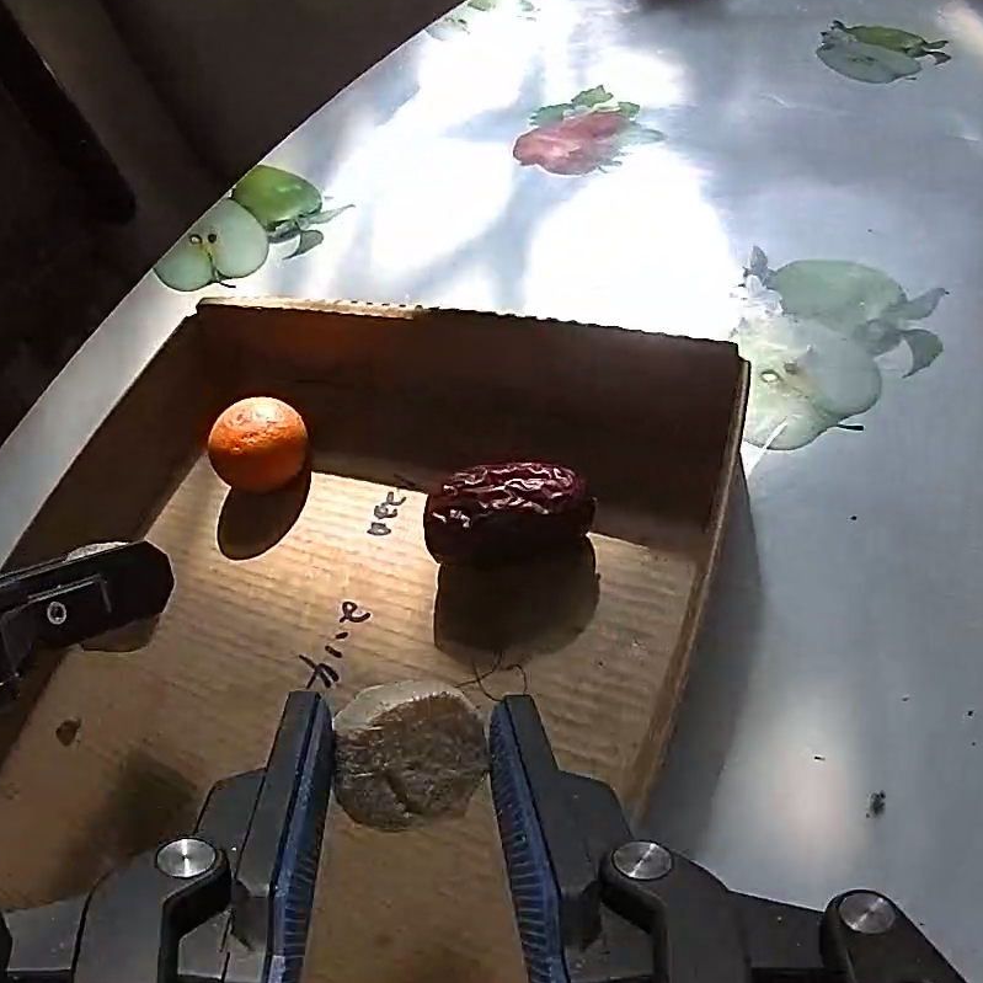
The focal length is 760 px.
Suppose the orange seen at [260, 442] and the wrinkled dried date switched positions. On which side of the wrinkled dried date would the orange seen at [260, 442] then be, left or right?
right
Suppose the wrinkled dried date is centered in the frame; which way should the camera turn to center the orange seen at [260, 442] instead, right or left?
left
